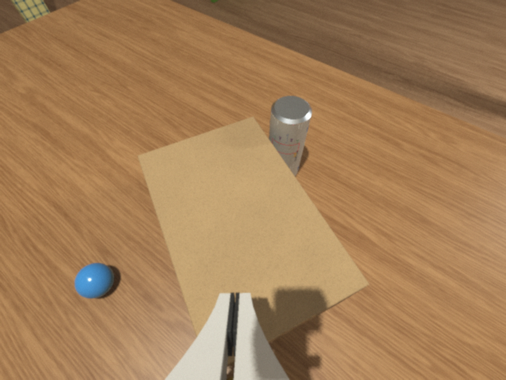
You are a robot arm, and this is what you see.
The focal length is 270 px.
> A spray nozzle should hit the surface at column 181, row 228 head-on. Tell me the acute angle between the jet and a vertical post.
0°
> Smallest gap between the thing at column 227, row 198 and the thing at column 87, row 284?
8.4 centimetres
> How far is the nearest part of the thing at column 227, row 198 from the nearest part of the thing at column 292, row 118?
1.0 centimetres
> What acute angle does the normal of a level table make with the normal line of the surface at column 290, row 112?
0°
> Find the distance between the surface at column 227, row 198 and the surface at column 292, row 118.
12.9 centimetres
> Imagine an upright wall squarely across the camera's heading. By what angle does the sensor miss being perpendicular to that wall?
32°
